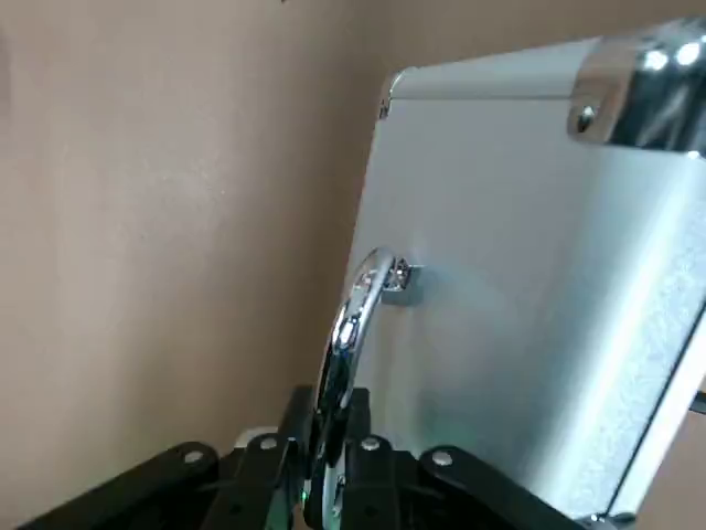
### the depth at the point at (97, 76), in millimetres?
341 millimetres

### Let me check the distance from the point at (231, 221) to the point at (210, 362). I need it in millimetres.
144 millimetres

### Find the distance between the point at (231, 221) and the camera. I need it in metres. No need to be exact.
0.37 metres

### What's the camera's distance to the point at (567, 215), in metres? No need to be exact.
0.11 metres

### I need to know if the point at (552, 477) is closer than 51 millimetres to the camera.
No

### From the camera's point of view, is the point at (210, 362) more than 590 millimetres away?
No

